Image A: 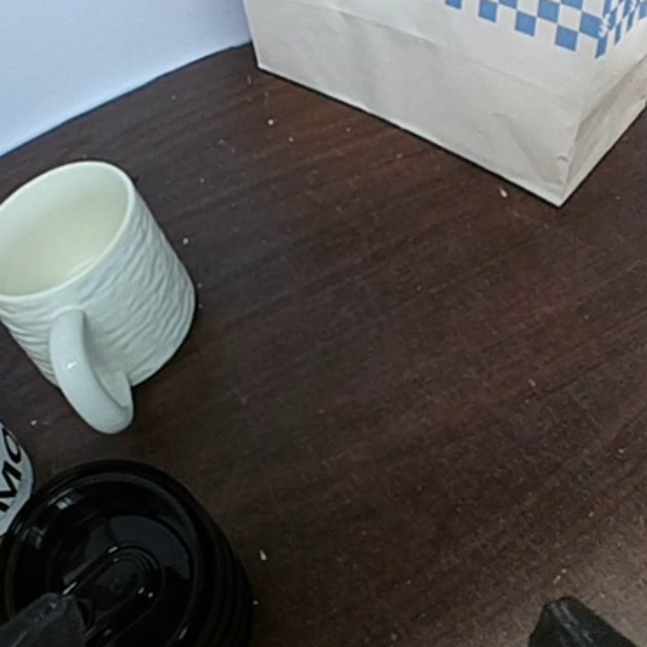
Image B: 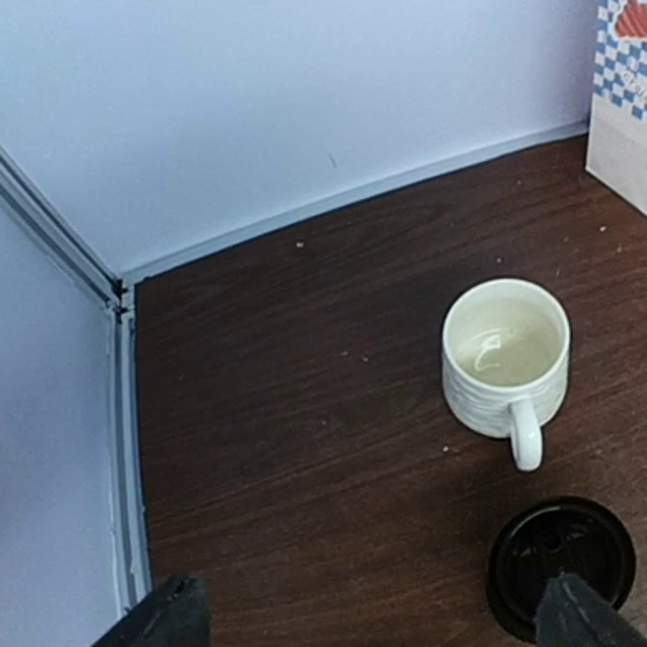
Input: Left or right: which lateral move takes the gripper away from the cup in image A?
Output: right
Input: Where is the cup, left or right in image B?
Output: right
